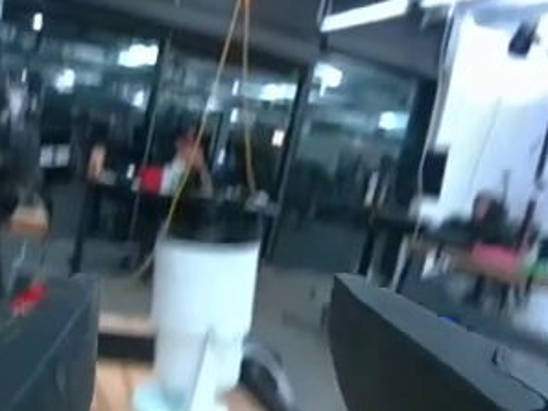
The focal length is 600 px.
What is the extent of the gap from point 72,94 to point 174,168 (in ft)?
3.29

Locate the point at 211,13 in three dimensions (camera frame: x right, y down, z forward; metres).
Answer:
(-0.507, -1.522, 4.745)

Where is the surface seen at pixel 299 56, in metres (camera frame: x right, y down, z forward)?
(0.191, -1.223, 5.020)

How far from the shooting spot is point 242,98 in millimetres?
4917

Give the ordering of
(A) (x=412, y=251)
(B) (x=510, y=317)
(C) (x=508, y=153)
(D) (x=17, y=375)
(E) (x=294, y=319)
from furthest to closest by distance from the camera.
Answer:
1. (C) (x=508, y=153)
2. (E) (x=294, y=319)
3. (A) (x=412, y=251)
4. (B) (x=510, y=317)
5. (D) (x=17, y=375)

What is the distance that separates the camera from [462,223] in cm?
418.4

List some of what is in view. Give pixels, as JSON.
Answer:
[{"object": "clear cup", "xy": [194, 338]}]

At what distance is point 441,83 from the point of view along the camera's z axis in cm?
531.9

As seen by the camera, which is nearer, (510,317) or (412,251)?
(510,317)

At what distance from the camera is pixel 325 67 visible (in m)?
5.10

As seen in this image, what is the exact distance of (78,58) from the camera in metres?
4.45

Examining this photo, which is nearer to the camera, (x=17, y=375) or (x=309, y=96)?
(x=17, y=375)

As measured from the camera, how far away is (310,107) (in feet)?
16.74

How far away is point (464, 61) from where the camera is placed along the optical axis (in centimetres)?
515.3

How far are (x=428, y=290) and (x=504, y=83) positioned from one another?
6.833ft

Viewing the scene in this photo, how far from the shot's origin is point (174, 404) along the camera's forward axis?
610 millimetres

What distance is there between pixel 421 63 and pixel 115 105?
2.60 meters

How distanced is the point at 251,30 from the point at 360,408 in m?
4.99
